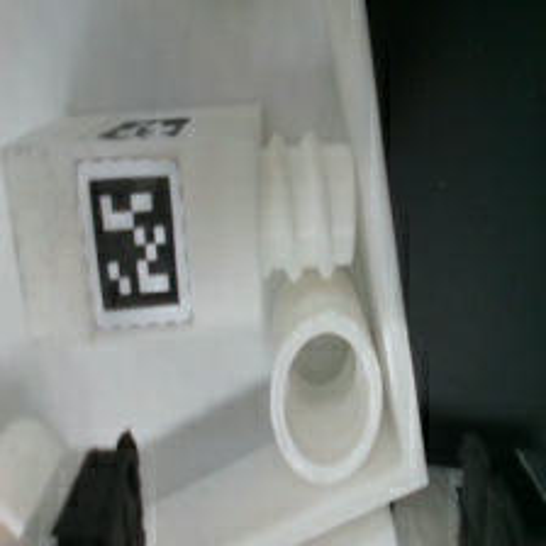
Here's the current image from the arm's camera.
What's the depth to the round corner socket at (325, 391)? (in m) ~0.134 m
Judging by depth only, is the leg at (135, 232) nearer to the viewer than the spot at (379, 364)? Yes
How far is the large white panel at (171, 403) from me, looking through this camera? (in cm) ~14.3 cm
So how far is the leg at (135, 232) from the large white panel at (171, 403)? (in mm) ~56 mm
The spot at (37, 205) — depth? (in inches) ~3.8 in
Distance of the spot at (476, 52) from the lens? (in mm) ~122 mm
